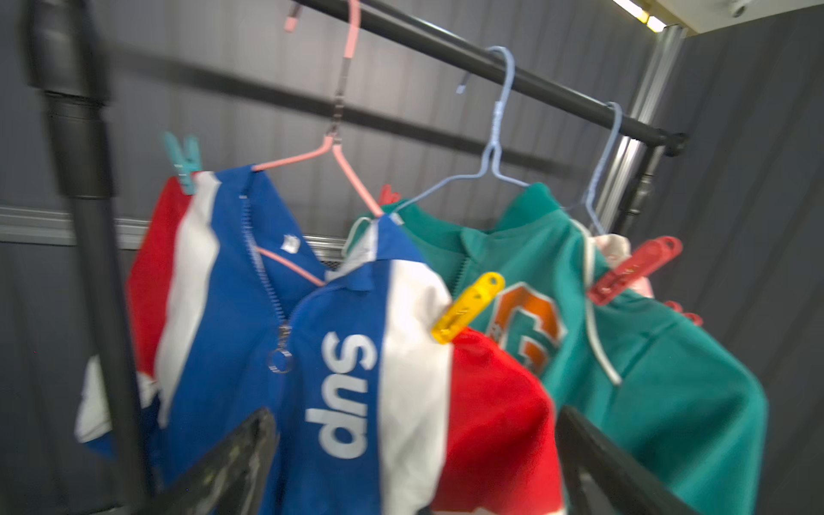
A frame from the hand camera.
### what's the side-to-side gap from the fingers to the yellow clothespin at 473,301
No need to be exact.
4 centimeters right

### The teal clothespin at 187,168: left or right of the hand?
left

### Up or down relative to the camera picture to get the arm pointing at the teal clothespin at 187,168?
up

